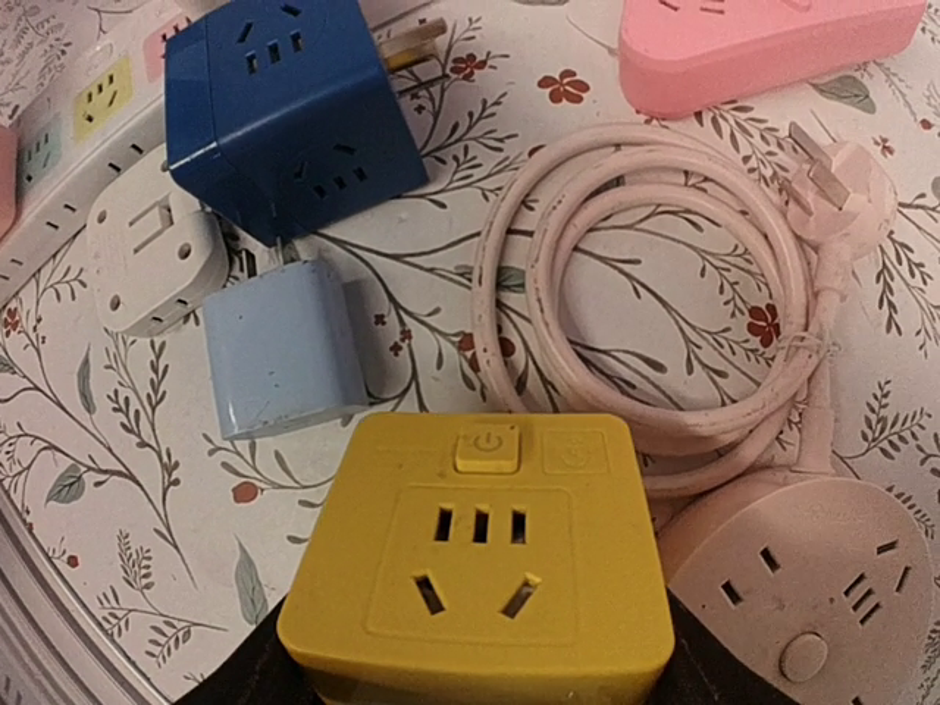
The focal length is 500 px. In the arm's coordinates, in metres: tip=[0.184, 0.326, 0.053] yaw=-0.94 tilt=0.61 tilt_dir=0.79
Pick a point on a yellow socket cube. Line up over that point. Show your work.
Yellow socket cube: at (478, 558)
Where the gripper would land: (478, 605)
Offset right in the image ≈ 0.003 m
Offset up in the image ≈ 0.016 m
Image right, in the arm's axes = (cos(yaw), sin(yaw)) = (cos(-0.94), sin(-0.94)) = (0.590, -0.808)
Image up, in the arm's axes = (-sin(yaw), cos(yaw)) = (0.808, 0.590)
Move = offset right * image right + offset up * image up = 0.003 * (0.590, -0.808) + 0.016 * (0.808, 0.590) = (0.015, 0.007) m
New position = tip + move = (0.184, 0.326) + (0.015, 0.007) = (0.199, 0.333) m
Distance to move = sqrt(0.015^2 + 0.007^2) = 0.017 m
Lined up to begin with (within 0.02 m)? 0.017 < 0.02, so yes
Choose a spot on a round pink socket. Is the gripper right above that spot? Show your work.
Round pink socket: at (801, 588)
Where the gripper would land: (478, 605)
Offset right in the image ≈ 0.081 m
Offset up in the image ≈ -0.010 m, ignoring height (the point only appears above the landing spot because of the viewpoint)
Image right, in the arm's axes = (cos(yaw), sin(yaw)) = (cos(-0.94), sin(-0.94)) = (0.590, -0.808)
Image up, in the arm's axes = (-sin(yaw), cos(yaw)) = (0.808, 0.590)
Move = offset right * image right + offset up * image up = 0.081 * (0.590, -0.808) + (-0.010) * (0.808, 0.590) = (0.040, -0.071) m
New position = tip + move = (0.184, 0.326) + (0.040, -0.071) = (0.224, 0.255) m
Distance to move = sqrt(0.040^2 + (-0.071)^2) = 0.081 m
Lined up (within 0.02 m)? 0.081 >= 0.02, so no
